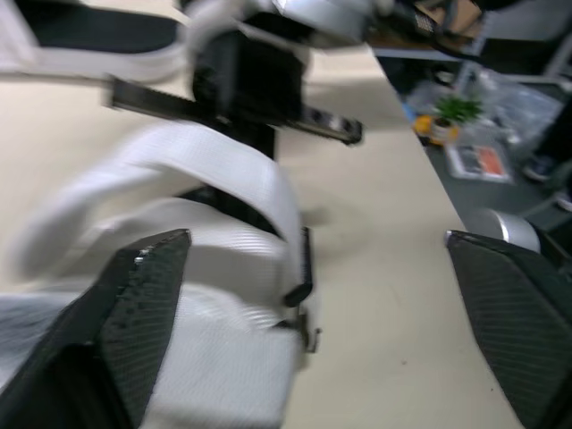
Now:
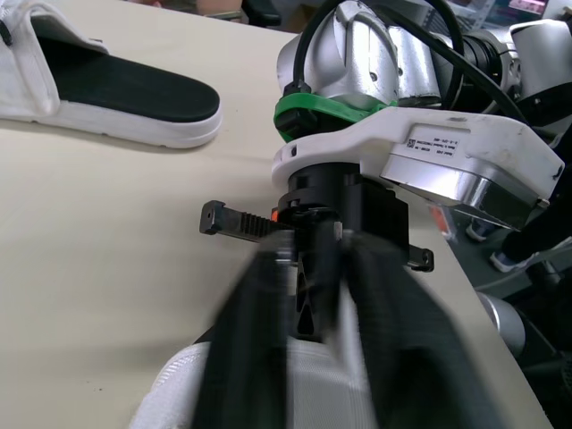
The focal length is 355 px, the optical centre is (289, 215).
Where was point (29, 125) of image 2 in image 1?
[18, 77]
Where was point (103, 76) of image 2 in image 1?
[75, 24]
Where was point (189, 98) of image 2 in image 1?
[154, 33]
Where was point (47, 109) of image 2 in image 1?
[28, 57]
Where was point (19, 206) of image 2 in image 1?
[8, 140]
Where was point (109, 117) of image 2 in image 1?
[81, 58]
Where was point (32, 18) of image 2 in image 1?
out of view
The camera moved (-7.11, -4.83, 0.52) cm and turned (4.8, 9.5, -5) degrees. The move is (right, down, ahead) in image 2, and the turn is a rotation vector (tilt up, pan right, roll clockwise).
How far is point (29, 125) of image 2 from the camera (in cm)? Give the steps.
Same point in image 1: (18, 77)
Lens distortion: too large to triangulate
Estimated depth ≈ 25.2 cm
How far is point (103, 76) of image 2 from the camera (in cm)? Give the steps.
Same point in image 1: (75, 24)
Lens distortion: small
Corrected for the turn = (75, 24) rotated by (-4.8, -9.5, 5) degrees = (16, 20)
Disparity in x = 16 − 103 = -87 px
Pixels from centre = 16 − 289 = -273 px
Depth = (focal length × move right − pixels from centre × move ahead) / disparity = (355 × (-7.11) − (-273) × 0.52) / (-87) = (-2524.05 − (-141.96)) / (-87) = -2382.09 / (-87) = 27.4 cm
